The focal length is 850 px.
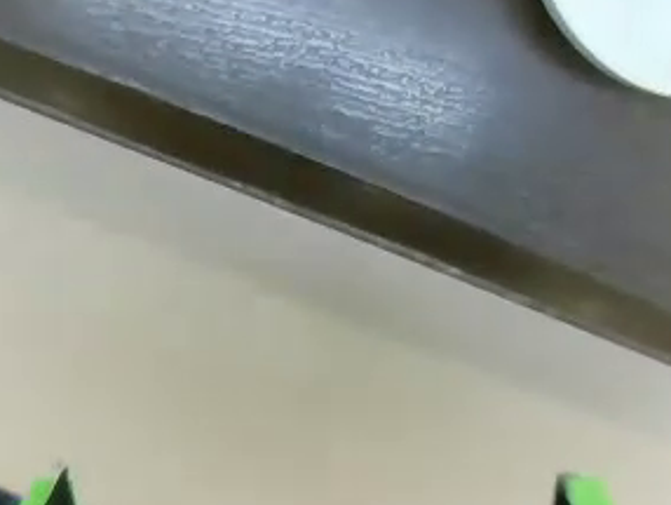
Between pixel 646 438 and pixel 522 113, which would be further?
pixel 646 438

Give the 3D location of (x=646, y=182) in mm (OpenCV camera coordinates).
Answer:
(127, -29, 332)

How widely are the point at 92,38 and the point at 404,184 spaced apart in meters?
0.131

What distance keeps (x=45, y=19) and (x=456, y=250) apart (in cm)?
17.8

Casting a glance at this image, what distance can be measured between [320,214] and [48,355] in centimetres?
12.7

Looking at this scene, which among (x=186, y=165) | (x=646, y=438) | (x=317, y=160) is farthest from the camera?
(x=646, y=438)

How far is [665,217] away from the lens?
0.335 metres

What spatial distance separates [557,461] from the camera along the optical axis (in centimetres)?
35.4

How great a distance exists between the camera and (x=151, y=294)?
0.329 meters

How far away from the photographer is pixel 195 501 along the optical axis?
34.6 centimetres

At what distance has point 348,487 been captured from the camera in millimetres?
349

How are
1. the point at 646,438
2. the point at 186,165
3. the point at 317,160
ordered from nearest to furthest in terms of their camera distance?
1. the point at 186,165
2. the point at 317,160
3. the point at 646,438

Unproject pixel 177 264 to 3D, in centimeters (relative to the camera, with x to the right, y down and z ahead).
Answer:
(-6.1, 0.5, 32.8)

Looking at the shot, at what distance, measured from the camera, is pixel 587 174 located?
329 millimetres

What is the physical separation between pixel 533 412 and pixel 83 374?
0.187m

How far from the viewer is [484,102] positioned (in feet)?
1.053

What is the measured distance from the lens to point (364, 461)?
348mm

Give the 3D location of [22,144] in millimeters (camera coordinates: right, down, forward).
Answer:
(-122, -42, 315)

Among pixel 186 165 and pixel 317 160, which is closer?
pixel 186 165

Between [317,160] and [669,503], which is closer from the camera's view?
[317,160]

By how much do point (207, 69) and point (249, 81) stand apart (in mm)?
16

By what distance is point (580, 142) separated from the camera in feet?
1.073
